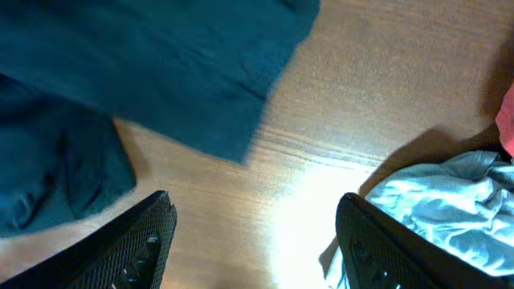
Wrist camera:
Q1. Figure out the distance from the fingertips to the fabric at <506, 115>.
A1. Approximately 340 millimeters.

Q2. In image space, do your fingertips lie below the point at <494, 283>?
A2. No.

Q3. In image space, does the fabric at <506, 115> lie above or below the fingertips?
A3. Above.

